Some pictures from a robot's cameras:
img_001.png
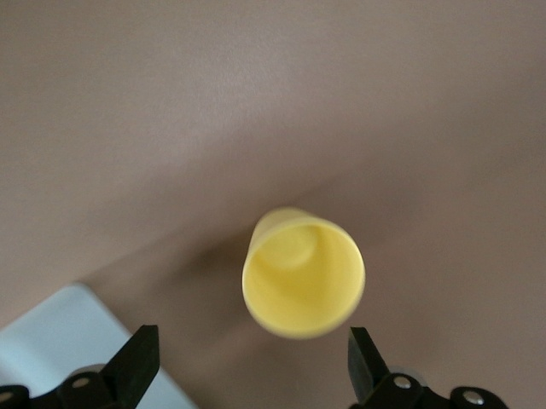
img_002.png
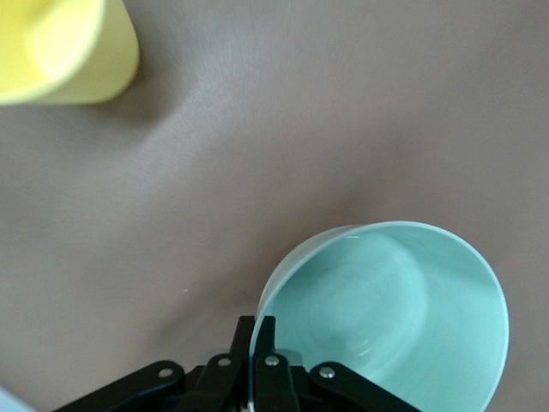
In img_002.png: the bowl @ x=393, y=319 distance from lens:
0.195 metres
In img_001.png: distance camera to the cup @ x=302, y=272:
0.273 metres
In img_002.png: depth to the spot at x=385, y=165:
0.203 metres
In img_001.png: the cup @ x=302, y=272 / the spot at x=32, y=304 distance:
0.224 metres
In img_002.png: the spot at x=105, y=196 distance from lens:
0.185 metres
